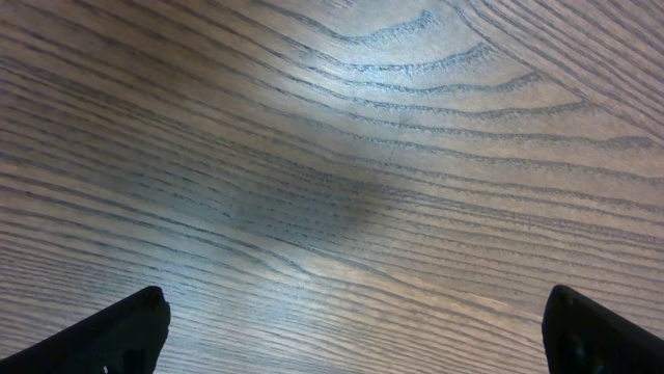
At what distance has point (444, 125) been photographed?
159 mm

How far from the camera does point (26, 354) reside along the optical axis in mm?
61

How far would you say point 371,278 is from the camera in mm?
184

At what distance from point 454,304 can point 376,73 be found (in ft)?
0.466

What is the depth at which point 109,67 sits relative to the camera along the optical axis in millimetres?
130

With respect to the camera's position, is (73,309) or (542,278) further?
(542,278)

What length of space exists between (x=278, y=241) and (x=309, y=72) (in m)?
0.081

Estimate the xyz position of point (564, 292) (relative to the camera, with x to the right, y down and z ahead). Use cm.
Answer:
(5.8, 2.6, 8.4)

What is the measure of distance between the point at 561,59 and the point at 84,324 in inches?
7.99

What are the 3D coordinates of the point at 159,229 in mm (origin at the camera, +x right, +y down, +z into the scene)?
(-81, 19, 156)

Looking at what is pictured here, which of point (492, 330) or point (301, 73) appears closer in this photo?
point (301, 73)

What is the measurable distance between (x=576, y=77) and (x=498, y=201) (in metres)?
0.069

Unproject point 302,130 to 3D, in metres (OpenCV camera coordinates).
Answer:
(-0.014, -0.025, 0.150)

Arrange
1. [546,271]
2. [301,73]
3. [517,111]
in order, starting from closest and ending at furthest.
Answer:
[301,73] → [517,111] → [546,271]

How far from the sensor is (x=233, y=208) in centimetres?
15.8

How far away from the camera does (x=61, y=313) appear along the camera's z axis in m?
0.163

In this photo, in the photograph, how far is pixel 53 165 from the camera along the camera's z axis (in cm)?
13.9

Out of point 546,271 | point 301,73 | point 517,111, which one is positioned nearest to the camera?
point 301,73

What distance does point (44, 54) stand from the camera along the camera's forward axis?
12.5cm

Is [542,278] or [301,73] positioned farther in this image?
[542,278]

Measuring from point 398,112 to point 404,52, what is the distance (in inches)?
1.01

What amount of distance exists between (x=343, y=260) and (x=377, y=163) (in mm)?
54

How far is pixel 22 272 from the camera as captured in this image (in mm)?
153
